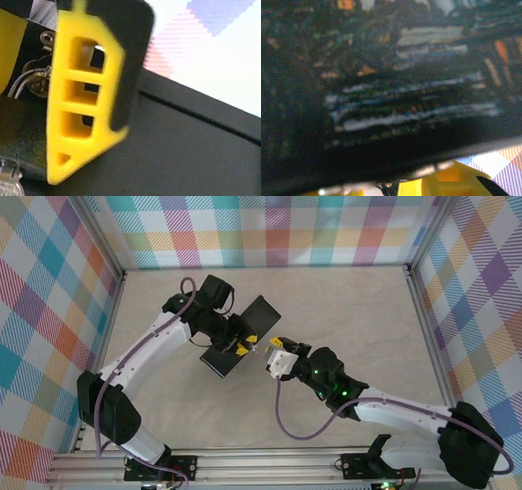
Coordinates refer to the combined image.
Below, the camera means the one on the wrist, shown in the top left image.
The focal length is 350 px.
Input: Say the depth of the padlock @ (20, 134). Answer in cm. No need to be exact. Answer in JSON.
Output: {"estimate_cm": 12}
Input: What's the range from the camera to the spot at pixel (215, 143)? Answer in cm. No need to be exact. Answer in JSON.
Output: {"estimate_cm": 17}
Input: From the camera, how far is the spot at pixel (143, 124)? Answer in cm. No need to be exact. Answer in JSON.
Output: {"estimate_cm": 16}
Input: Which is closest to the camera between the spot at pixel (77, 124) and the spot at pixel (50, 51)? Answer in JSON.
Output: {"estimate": "spot at pixel (77, 124)"}
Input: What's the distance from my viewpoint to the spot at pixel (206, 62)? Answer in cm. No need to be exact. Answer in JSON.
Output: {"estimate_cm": 64}
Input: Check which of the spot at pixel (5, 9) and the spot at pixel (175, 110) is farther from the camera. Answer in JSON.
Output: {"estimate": "spot at pixel (175, 110)"}
